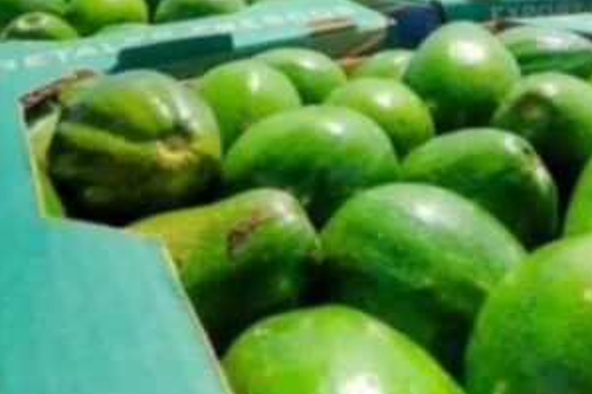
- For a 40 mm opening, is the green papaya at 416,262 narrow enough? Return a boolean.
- false
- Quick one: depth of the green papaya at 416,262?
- Around 1028 mm.
